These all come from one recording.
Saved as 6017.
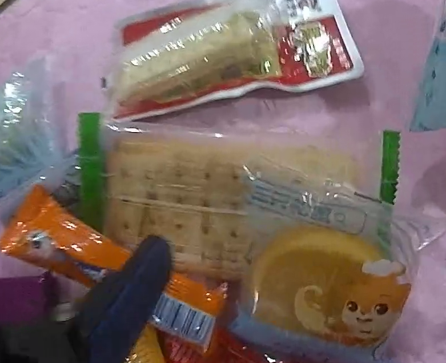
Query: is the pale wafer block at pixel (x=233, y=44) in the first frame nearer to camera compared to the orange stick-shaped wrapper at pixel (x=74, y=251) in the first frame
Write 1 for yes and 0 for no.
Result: 0
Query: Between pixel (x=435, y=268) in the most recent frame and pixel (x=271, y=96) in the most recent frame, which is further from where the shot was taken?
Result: Pixel (x=271, y=96) in the most recent frame is further.
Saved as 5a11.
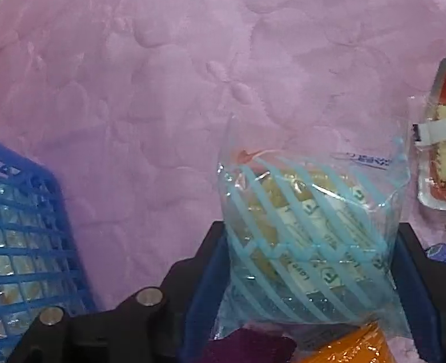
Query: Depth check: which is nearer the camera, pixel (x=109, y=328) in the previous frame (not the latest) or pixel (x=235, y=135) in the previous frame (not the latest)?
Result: The nearer one is pixel (x=109, y=328) in the previous frame (not the latest).
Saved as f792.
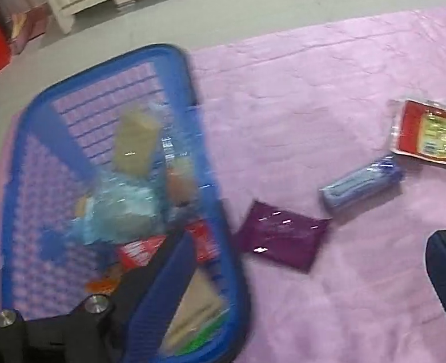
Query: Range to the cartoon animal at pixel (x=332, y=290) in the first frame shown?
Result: Depth: 9.3 centimeters.
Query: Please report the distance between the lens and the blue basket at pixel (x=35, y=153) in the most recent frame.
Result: Maybe 29.5 centimeters.
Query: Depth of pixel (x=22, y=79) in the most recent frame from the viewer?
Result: About 140.9 centimeters from the camera.
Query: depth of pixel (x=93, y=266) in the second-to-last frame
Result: About 16.1 centimeters.
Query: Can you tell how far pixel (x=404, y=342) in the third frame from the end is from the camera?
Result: Maybe 12.0 centimeters.
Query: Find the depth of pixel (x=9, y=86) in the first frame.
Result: 23.7 centimeters.
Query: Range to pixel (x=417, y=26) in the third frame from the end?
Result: Depth: 17.6 centimeters.
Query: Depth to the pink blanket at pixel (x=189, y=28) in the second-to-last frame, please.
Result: It's roughly 16.7 centimeters from the lens.
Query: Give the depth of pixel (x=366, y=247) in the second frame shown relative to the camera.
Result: Estimated at 9.1 centimeters.
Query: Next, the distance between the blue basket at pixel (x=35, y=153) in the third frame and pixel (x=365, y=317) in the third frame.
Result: Roughly 31.9 centimeters in a straight line.
